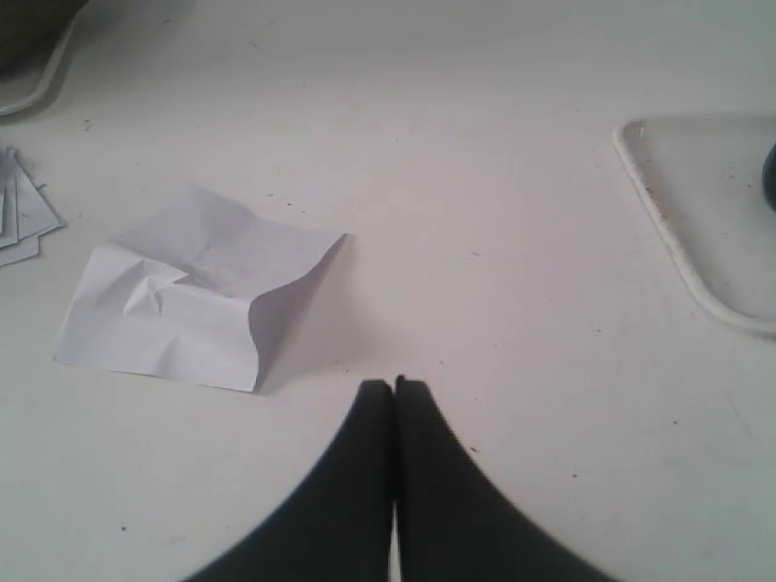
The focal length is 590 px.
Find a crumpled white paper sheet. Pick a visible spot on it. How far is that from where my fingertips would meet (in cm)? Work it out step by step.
Where the fingertips would meet: pixel (394, 423), depth ≈ 12.0 cm
Crumpled white paper sheet: pixel (195, 285), depth ≈ 29.4 cm
Ahead = object depth - fingertip depth = 29.4 - 12.0 = 17.4 cm
Right of the fingertips ≈ -9.5 cm
Down from the fingertips ≈ -2.1 cm
Straight-line distance = sqrt(ahead^2 + right^2 + down^2) = sqrt(17.4^2 + (-9.5)^2 + (-2.1)^2) = 19.9 cm
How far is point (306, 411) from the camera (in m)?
0.271
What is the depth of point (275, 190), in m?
0.390
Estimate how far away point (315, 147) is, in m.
0.427
